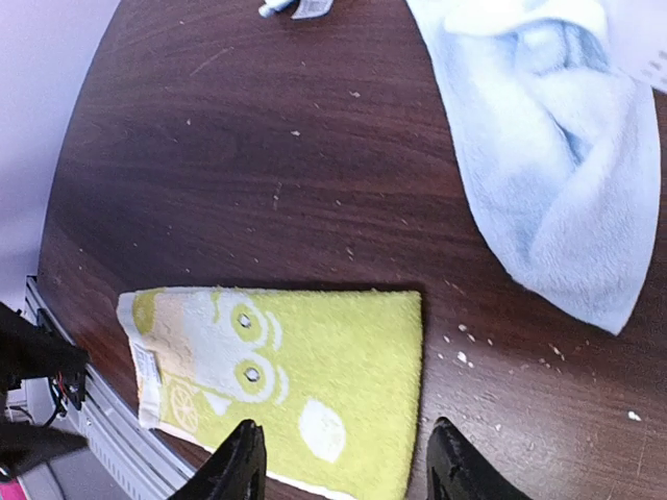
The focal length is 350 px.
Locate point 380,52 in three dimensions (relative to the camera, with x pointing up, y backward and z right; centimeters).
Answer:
(12.6, -20.4, 2.7)

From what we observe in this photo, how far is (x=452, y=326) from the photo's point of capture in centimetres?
17.3

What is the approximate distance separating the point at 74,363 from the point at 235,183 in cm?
17.0

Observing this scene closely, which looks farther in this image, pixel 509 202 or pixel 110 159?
pixel 110 159

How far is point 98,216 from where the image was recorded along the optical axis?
1.130 ft

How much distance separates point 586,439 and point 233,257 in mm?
246

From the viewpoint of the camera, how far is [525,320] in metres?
0.157

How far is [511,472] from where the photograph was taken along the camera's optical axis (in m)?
0.149

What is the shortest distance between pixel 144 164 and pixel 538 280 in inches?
13.42

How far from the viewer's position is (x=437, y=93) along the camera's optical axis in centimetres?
18.6

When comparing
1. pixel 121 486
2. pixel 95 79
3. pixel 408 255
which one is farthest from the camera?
pixel 95 79

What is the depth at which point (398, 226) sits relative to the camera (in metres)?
0.191

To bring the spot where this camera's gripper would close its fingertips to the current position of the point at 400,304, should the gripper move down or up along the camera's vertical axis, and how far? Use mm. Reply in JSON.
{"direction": "up", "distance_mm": 26}

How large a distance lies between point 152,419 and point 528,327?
0.953ft

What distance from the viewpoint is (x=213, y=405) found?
22.2 centimetres

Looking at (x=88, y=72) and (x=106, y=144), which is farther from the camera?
(x=88, y=72)

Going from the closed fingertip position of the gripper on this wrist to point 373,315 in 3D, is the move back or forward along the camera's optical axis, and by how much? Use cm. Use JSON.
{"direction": "forward", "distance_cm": 9.0}

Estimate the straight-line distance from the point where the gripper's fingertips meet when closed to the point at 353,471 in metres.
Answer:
0.119

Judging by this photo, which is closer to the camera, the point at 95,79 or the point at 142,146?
the point at 142,146

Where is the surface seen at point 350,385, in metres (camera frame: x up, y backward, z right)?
(-0.076, -0.184, 0.007)

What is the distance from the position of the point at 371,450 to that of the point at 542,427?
95 mm

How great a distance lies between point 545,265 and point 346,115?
5.70 inches

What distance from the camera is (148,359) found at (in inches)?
10.07

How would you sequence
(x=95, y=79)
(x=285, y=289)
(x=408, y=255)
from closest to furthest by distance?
(x=408, y=255) < (x=285, y=289) < (x=95, y=79)

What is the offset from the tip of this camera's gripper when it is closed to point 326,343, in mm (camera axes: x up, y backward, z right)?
(2, -100, -8)

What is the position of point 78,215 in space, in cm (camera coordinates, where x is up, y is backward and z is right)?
(4.3, -37.4, -34.0)

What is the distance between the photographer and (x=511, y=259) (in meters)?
0.152
